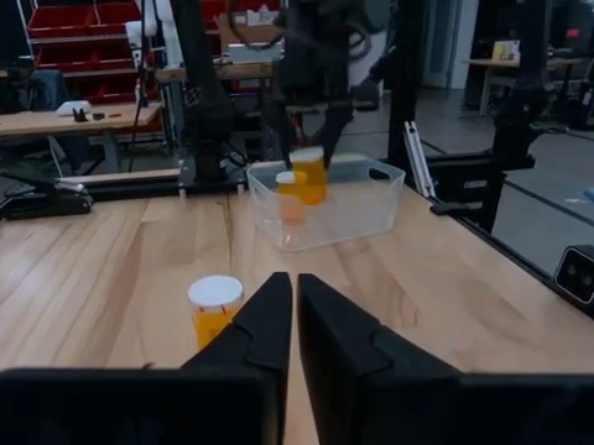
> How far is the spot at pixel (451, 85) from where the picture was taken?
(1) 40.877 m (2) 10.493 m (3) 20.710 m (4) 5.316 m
(4)
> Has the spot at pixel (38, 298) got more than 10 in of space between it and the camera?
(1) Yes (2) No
(1)
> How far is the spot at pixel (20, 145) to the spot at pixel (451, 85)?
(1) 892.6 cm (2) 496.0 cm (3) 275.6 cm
(2)
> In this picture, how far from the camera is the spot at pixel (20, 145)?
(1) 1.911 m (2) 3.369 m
(2)
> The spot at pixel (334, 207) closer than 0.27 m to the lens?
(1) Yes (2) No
(2)
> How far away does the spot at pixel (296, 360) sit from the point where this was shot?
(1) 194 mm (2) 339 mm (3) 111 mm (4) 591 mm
(2)
